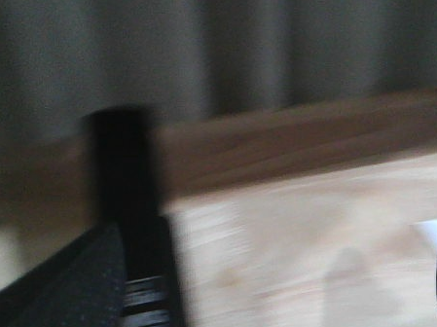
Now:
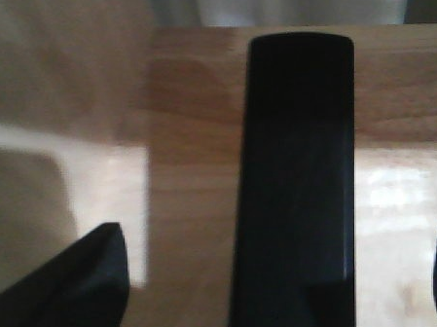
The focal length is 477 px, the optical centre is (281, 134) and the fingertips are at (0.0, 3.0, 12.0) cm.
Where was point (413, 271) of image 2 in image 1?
[228, 262]
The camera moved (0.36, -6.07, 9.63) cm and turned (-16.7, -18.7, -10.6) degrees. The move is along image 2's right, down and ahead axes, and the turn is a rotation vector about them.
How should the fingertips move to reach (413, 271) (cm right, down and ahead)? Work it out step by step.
Same point in image 1: (228, 262)
Lens distortion: small
With the camera's turn undone = (228, 262) rotated by (16.7, 18.7, 10.6) degrees = (375, 123)
Disparity in y = 123 − 271 = -148 px
Pixels from centre = 123 − 134 = -11 px
Depth = (focal length × move down − pixels from centre × move ahead) / disparity = (477 × (-6.07) − (-11) × 9.63) / (-148) = (-2895.39 − (-105.93)) / (-148) = -2789.46 / (-148) = 18.8 cm
Right of the camera = (x − centre x) × depth / focal length = (413 − 281) × 18.8 / 477 = 5.2 cm
Down from the camera = (y − centre y) × depth / focal length = (271 − 134) × 18.8 / 477 = 5.4 cm
From the fingertips = (right, down, depth) − fingertips = (5.2, 5.4, 18.8) − (0.0, 3.0, 12.0) = (5.2, 2.4, 6.8) cm
Between the fingers? no
